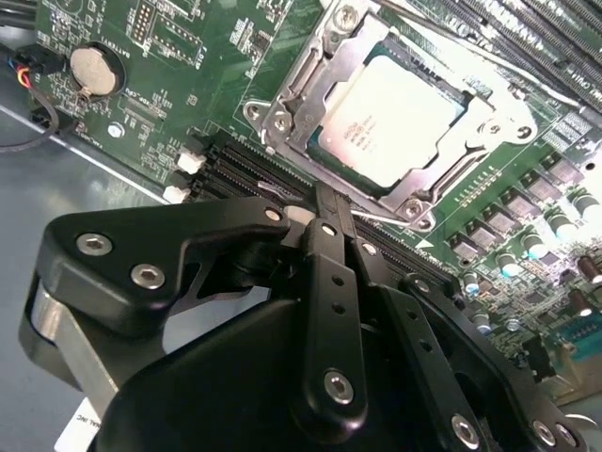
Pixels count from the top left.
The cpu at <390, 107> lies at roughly 0.14 meters from the camera.
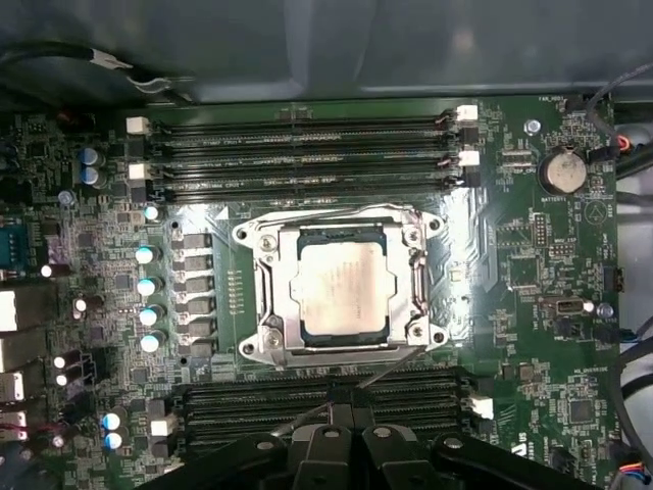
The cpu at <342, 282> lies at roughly 0.19 meters from the camera.
